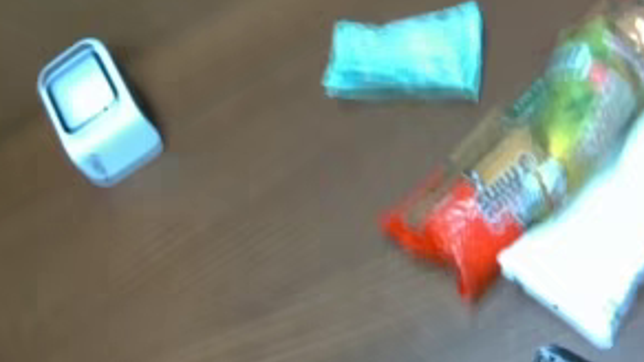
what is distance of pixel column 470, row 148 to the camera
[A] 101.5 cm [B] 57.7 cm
B
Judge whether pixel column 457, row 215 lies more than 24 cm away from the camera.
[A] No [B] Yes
B
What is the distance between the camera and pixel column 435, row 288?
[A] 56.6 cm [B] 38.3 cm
A
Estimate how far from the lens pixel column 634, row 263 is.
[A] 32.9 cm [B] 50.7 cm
B
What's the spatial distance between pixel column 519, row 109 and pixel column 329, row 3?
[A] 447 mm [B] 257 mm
B
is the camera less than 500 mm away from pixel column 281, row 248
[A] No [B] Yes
A
